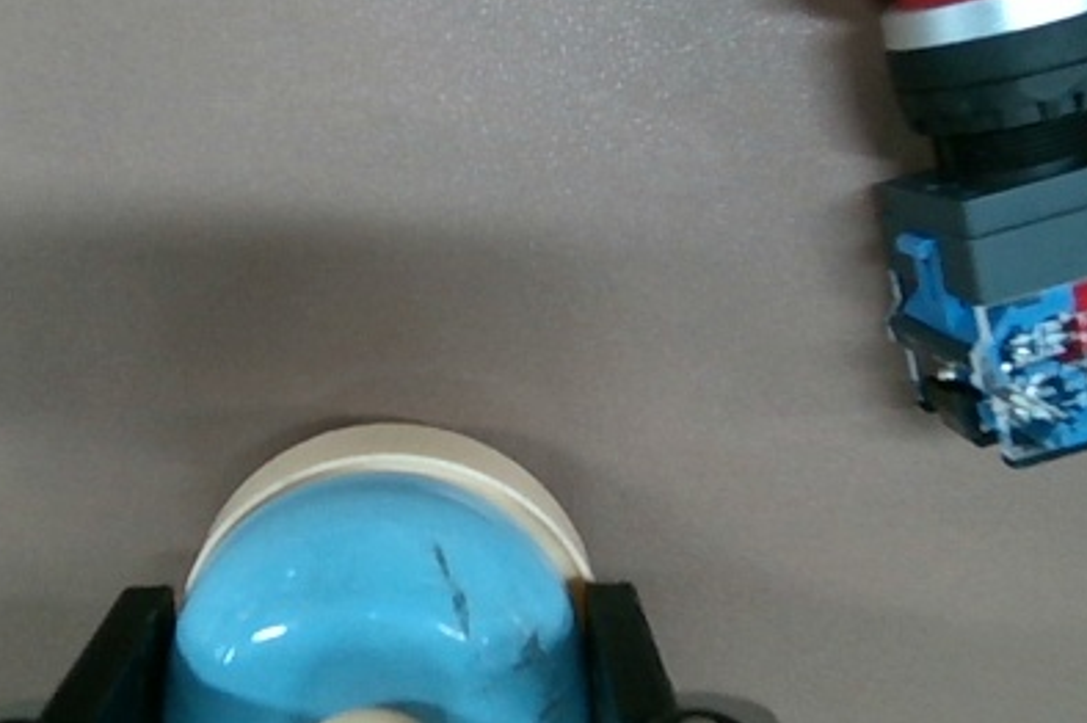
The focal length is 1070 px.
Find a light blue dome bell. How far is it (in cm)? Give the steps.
Location: (376, 707)
Edges: (172, 663), (580, 663)
Apparent size = 580 - 172 = 408 px
Physical size ≈ 5.2 cm
Distance from the camera = focal length · physical size / apparent size = 1070 · 5.2 / 408 = 13.6 cm
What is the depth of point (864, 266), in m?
0.172
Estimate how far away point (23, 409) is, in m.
0.172
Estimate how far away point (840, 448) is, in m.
0.175
